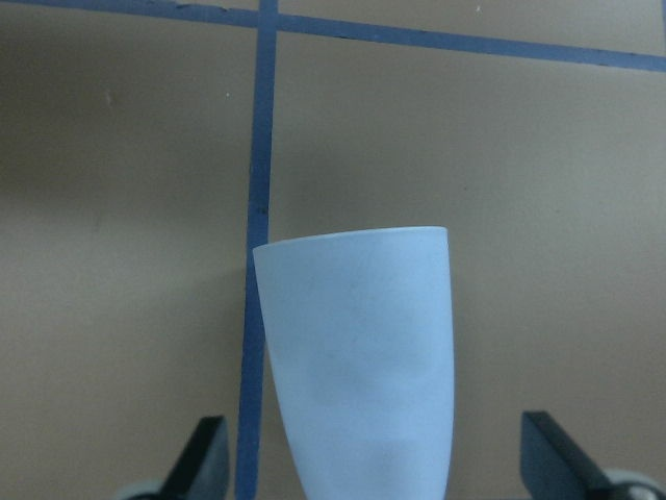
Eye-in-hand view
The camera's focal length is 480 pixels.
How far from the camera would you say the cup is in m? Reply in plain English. The camera is 0.169 m from the cup.
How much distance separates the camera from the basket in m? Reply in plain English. I can't see the basket here.
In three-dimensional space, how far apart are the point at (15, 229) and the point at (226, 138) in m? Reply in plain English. They're about 0.106 m apart.
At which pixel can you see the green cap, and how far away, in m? No green cap in view, so I can't say.
